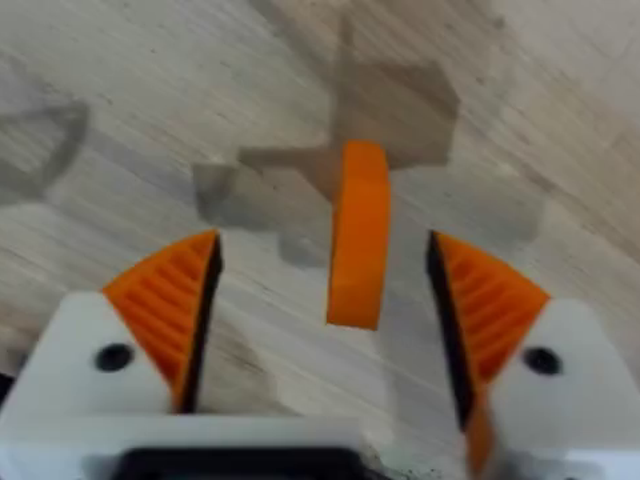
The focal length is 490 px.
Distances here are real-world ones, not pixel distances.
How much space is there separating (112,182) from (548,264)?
0.240m

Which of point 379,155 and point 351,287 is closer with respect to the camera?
point 351,287

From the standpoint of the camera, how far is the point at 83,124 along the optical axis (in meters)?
0.237

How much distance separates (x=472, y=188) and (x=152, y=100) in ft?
0.534

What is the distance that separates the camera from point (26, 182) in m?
0.255

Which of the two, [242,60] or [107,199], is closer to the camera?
[242,60]

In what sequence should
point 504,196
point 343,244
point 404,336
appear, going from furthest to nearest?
point 404,336, point 504,196, point 343,244

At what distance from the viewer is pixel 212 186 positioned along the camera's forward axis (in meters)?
0.252

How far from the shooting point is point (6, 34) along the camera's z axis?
0.707 ft

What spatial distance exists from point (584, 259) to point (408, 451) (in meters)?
0.193

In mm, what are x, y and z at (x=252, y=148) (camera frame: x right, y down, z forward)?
(-33, -45, 240)

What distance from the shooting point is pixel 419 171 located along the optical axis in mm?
243

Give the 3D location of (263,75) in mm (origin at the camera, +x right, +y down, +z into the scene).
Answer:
(-26, -75, 221)

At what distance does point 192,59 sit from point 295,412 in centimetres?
24.4

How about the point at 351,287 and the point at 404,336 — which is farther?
the point at 404,336

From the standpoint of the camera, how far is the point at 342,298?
18.0 centimetres

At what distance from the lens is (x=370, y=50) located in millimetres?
214

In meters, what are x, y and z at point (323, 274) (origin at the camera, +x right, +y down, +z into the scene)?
(0.002, 0.019, 0.279)

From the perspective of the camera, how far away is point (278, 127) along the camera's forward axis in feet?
0.767

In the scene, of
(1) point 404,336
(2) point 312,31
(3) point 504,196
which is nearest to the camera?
(2) point 312,31

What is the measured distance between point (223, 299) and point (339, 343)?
0.255 ft

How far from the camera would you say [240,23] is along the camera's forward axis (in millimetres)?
209
